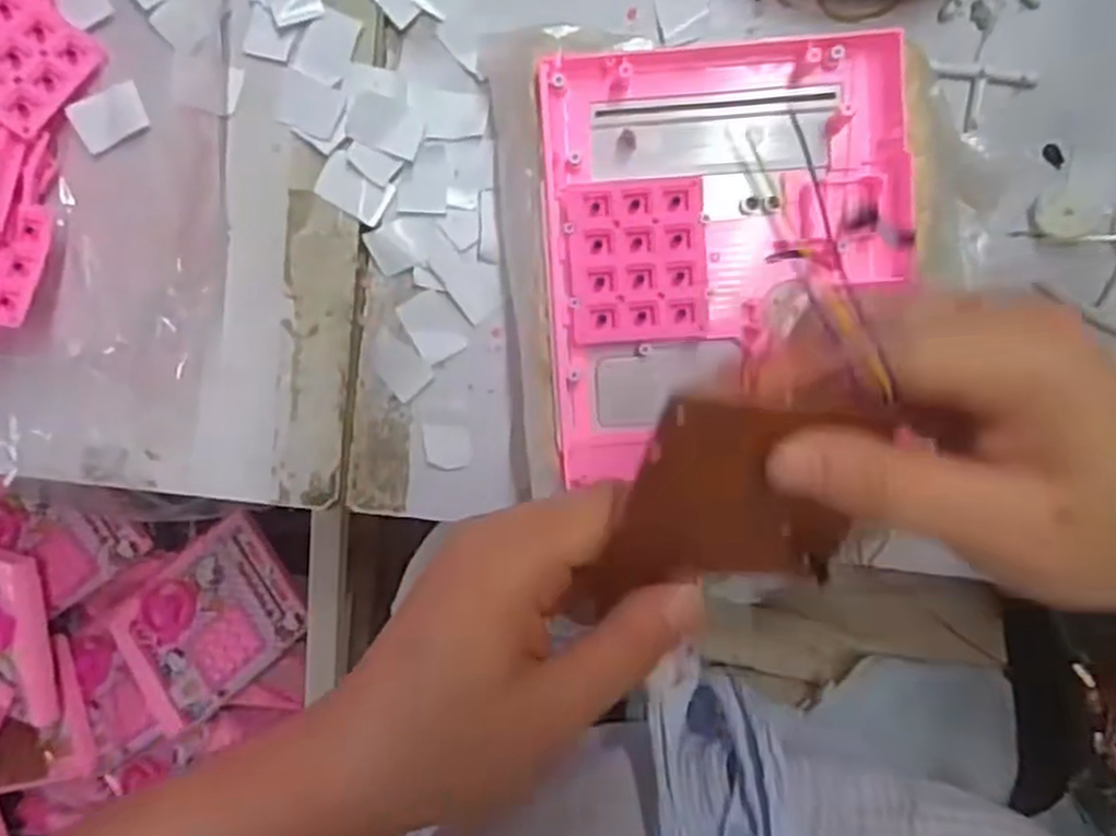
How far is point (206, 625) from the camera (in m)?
0.707
